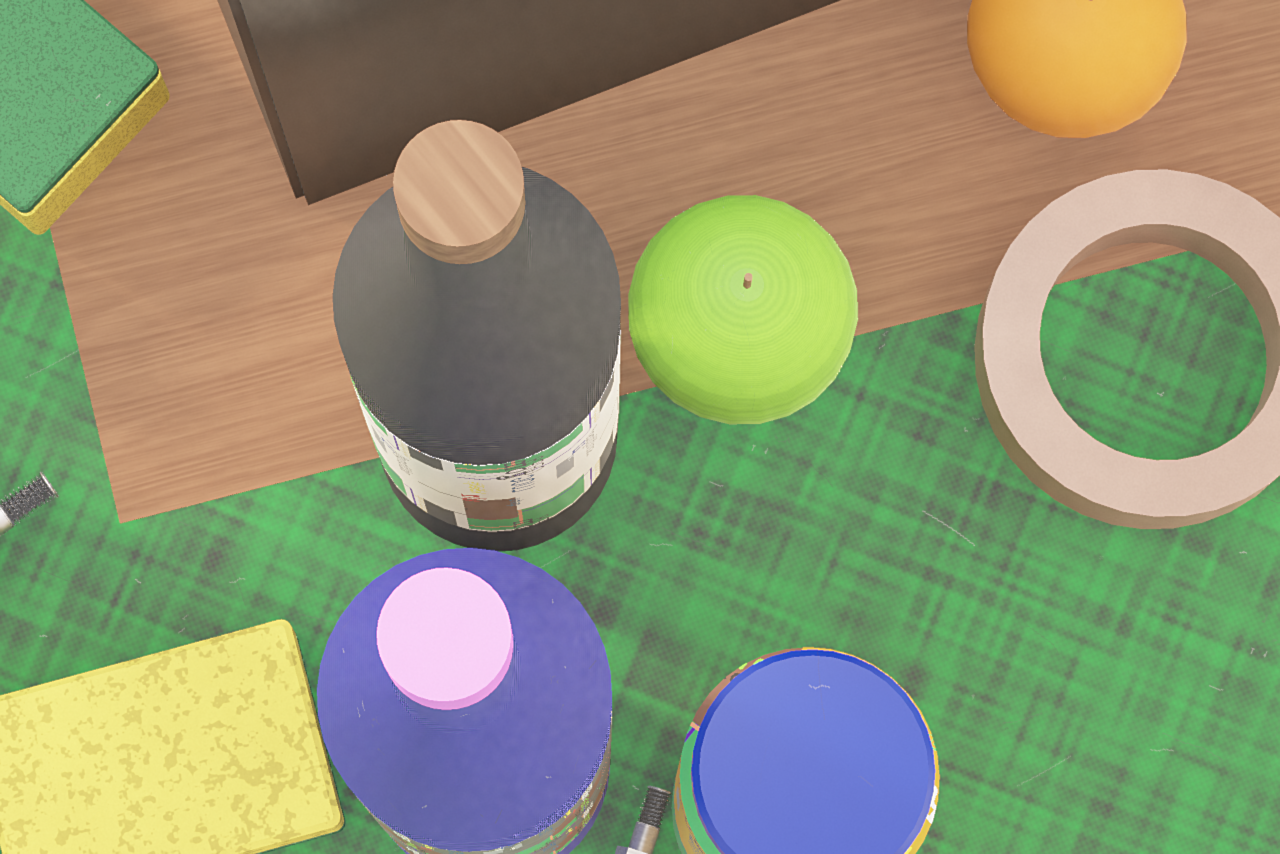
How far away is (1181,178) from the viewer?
1059 mm

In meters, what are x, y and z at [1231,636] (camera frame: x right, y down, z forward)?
(0.186, 0.066, 1.055)

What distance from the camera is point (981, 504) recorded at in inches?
41.83

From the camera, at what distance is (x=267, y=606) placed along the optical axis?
105.4 centimetres

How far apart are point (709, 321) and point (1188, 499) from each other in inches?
6.37

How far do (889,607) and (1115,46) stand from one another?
188 millimetres

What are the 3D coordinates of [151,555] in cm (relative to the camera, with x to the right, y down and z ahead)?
(-15.4, 4.1, 105.6)

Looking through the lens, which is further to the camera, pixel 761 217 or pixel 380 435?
pixel 761 217

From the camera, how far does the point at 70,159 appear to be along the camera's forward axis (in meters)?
1.05

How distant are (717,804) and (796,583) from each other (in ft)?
0.52

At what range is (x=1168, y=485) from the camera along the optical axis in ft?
3.41

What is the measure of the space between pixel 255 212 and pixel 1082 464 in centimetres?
27.6

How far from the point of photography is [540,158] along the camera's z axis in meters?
1.08

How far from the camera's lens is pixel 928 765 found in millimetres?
913

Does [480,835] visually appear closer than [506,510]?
Yes

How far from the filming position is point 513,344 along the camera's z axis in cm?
84.4

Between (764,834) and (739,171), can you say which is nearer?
(764,834)
